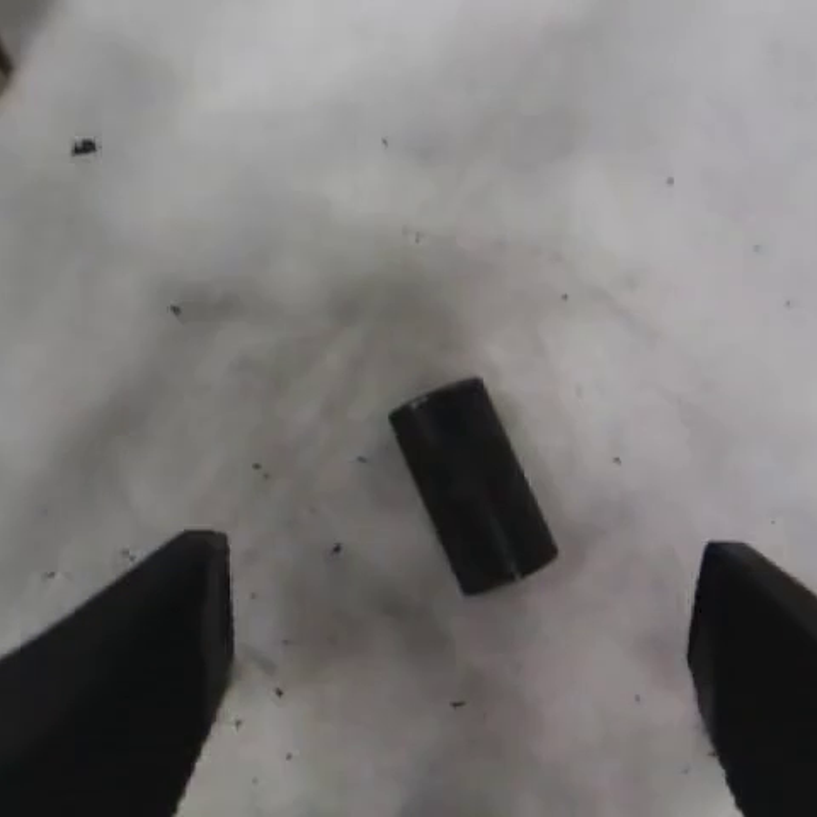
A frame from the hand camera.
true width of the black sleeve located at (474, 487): 1.8 cm
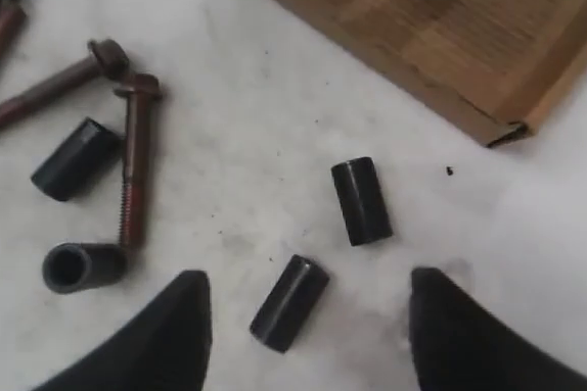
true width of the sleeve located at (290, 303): 1.8 cm
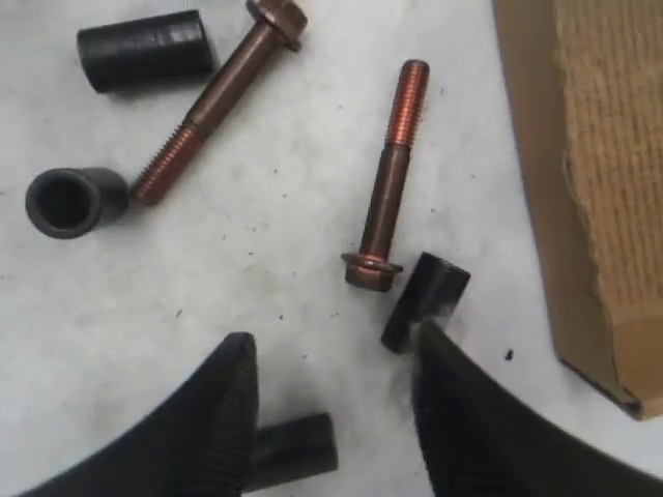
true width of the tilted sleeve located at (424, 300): 1.8 cm
